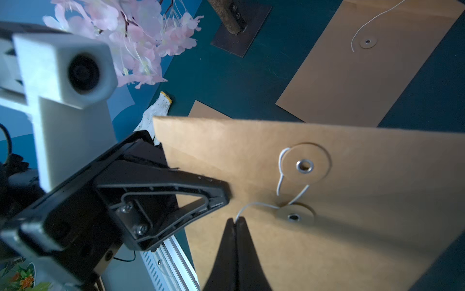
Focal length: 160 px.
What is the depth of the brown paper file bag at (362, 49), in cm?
29.1
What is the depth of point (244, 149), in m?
0.090
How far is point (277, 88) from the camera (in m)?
0.374
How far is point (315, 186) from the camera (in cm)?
9.1
